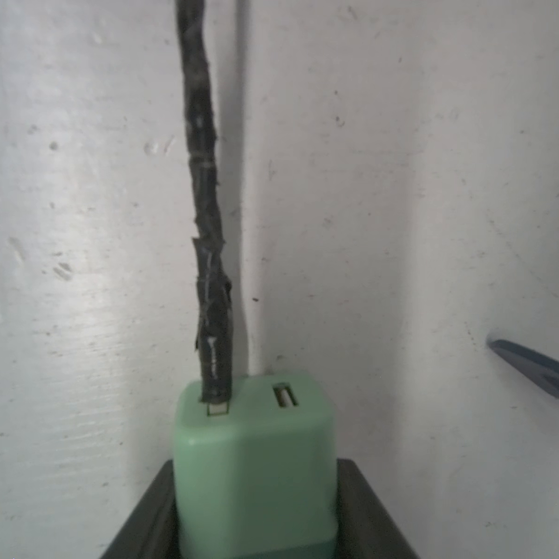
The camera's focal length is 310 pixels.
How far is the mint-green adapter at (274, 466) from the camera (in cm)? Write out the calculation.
Actual size ~ 3.7 cm
Opposite edges: (173, 466), (336, 466)
Size in pixels = 336 - 173 = 163 px
Depth = focal length * actual size / size in pixels = 310 * 3.7 / 163 = 7.0 cm
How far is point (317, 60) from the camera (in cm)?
8.0
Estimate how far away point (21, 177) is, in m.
0.073
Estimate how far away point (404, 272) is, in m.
0.098
